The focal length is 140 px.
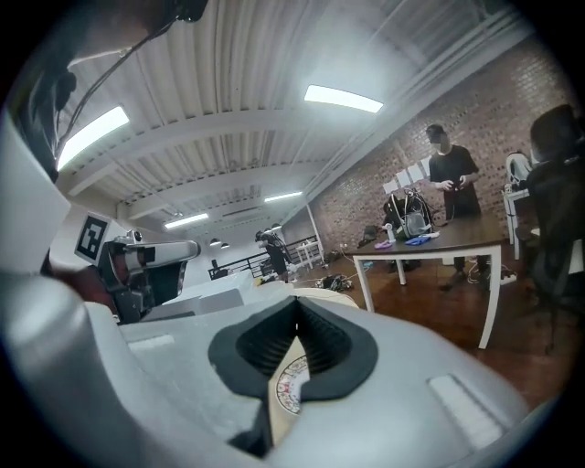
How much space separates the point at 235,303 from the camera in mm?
255

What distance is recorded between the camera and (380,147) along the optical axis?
229.6cm

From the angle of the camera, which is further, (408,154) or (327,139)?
(327,139)

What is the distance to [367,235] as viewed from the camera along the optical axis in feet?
10.301

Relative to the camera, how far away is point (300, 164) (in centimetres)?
339.9

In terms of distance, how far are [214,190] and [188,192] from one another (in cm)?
55.7

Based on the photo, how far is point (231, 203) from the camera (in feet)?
14.447

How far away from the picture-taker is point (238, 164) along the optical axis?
104.27 inches

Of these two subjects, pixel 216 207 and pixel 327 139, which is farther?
pixel 216 207

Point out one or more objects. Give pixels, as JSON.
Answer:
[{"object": "plate", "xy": [290, 384]}]

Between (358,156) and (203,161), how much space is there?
3236 mm

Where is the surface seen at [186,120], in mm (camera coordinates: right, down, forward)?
(-1395, -1410, 1196)

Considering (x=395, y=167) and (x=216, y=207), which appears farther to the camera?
(x=216, y=207)

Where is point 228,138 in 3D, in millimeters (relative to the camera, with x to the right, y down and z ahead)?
(-1089, -1507, 1879)

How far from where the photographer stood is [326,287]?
2.255 metres

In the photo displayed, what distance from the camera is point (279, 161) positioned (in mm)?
3077

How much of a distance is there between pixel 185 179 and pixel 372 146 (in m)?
3.937

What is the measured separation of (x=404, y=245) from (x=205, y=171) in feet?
10.889
